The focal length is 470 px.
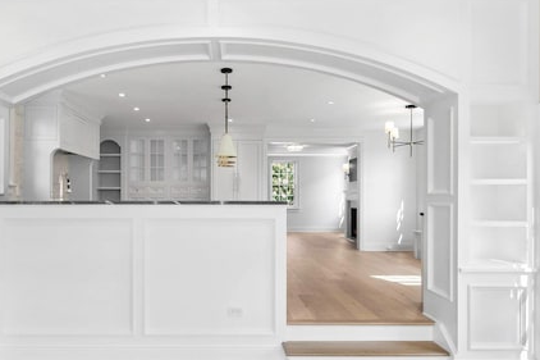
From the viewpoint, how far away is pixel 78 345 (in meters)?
3.45

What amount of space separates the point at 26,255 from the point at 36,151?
359cm

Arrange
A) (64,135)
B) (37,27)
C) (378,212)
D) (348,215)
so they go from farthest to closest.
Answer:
(348,215), (378,212), (64,135), (37,27)

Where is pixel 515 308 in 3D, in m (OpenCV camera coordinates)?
(1.72, 0.90, 3.44)

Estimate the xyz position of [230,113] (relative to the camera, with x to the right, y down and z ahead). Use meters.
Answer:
(-0.70, -1.17, 8.20)

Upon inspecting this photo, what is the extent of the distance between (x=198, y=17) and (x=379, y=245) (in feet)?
23.4

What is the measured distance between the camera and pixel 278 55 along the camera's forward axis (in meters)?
3.65

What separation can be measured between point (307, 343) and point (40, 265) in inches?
84.3

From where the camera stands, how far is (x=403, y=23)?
11.2 feet

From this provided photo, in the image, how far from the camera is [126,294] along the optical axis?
3522 mm

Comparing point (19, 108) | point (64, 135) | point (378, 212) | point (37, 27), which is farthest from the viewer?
point (378, 212)

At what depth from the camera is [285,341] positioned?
3.61 meters

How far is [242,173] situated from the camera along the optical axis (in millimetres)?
9619

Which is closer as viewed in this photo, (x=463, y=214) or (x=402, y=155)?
(x=463, y=214)

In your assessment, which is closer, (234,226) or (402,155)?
(234,226)

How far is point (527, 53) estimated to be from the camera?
346cm

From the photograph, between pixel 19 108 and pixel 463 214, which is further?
pixel 19 108

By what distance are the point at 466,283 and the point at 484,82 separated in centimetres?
143

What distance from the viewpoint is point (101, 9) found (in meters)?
3.22

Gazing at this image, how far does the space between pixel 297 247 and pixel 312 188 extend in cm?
423

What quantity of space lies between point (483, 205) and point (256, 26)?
6.89 ft

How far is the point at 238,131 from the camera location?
31.4 ft

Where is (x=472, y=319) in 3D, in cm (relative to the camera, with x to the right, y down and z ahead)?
(142, 99, 342)
